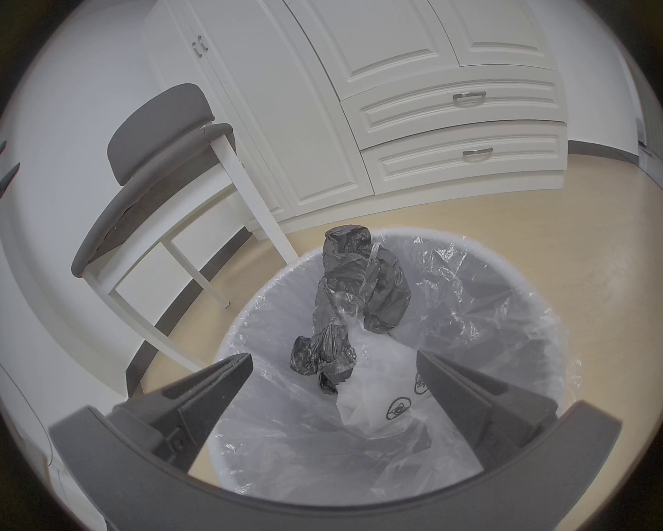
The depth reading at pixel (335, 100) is 46.4 cm.
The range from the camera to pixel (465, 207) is 52.1 cm.
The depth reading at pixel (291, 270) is 18.8 cm.
